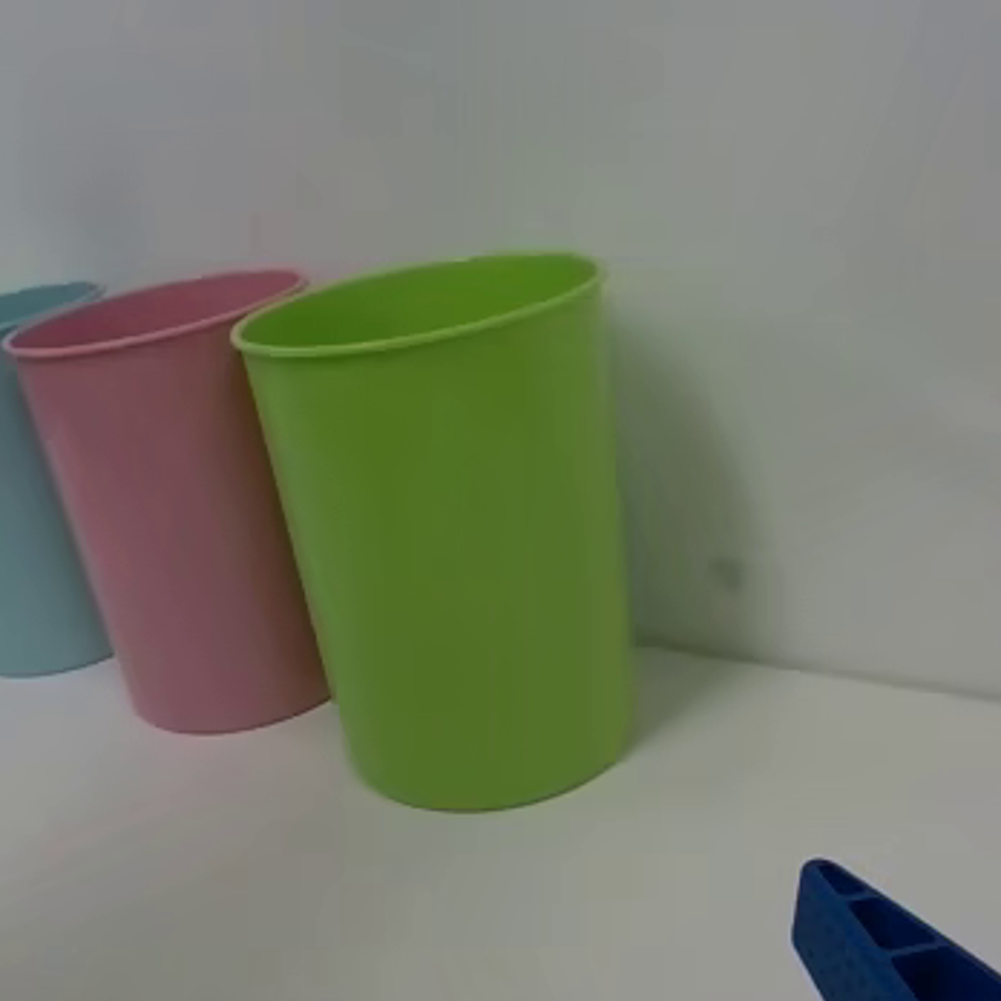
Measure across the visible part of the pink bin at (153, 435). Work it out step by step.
Real size ≈ 26.7 cm
Opposite edges: (150, 290), (234, 728)
Size in the image = √((234 - 150)² + (728 - 290)²) = 446 px
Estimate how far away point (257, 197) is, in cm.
66.1
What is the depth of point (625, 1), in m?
0.493
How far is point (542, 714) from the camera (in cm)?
51.1
